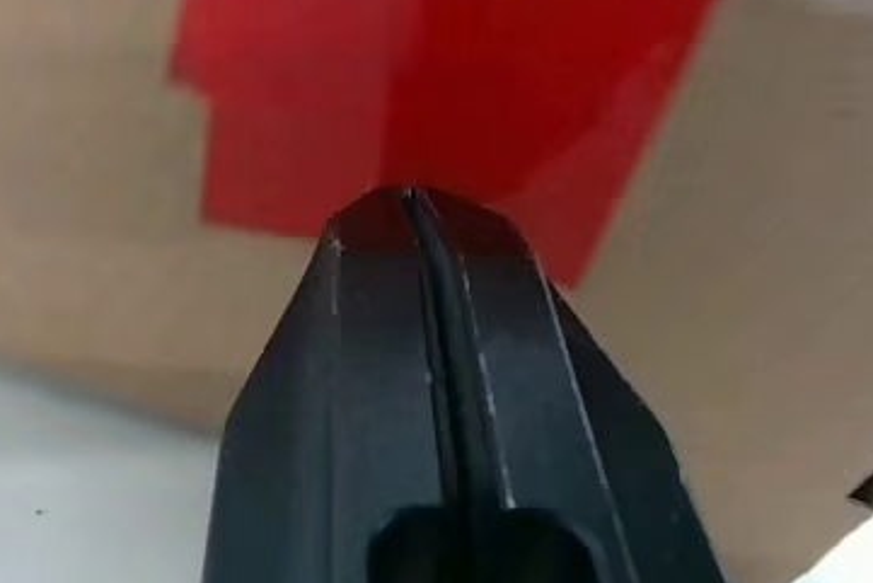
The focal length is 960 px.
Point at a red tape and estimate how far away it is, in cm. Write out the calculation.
Pixel: (402, 15)
Opposite edges: (184, 3), (667, 101)
Apparent size = √((667 − 184)² + (101 − 3)²) = 493 px
Actual size ≈ 4.6 cm
Depth = focal length × actual size ÷ apparent size = 960 × 4.6 ÷ 493 = 9.0 cm
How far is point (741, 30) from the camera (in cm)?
8.3
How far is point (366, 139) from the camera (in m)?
0.096
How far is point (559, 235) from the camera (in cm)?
9.8
